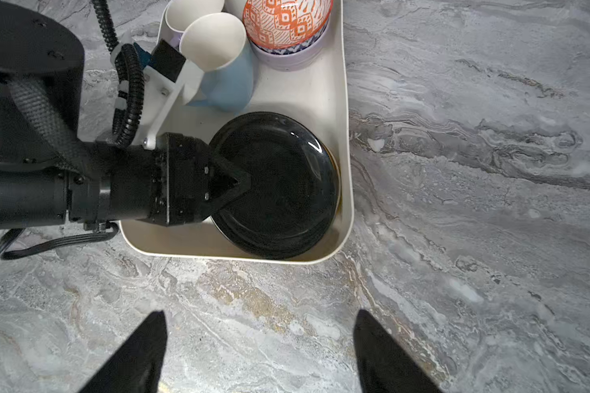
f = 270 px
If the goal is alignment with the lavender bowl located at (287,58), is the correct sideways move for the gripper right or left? Right.
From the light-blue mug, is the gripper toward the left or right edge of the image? Right.
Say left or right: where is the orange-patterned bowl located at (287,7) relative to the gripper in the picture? Right.
